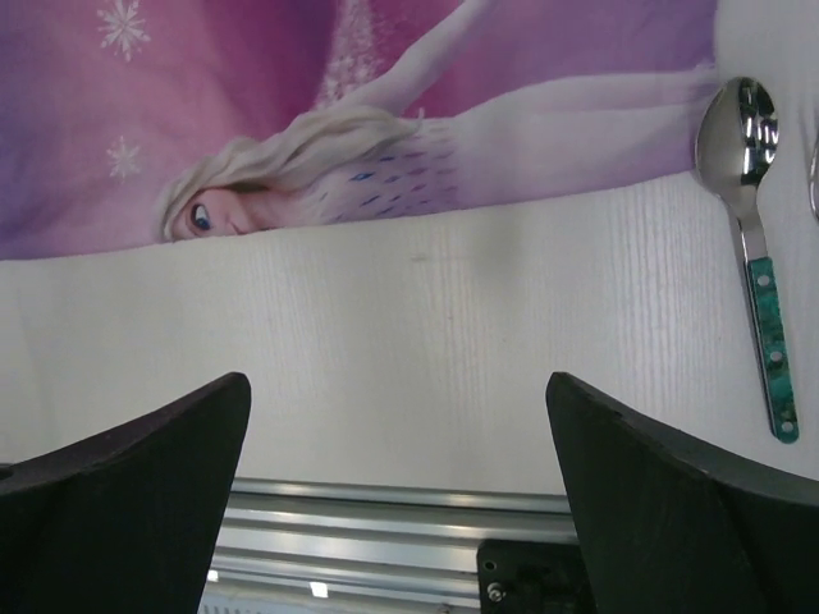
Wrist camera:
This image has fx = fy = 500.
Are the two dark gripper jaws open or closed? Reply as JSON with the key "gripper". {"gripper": "open"}
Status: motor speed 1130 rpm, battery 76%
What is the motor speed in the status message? 1130 rpm
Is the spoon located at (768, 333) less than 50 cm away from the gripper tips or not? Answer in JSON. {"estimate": true}
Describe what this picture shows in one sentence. Two dark gripper jaws reach over a white surface with a metal spoon with a green handle on the right and a purple and pink cloth printed with a blonde cartoon woman at the top.
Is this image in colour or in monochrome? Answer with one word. Colour
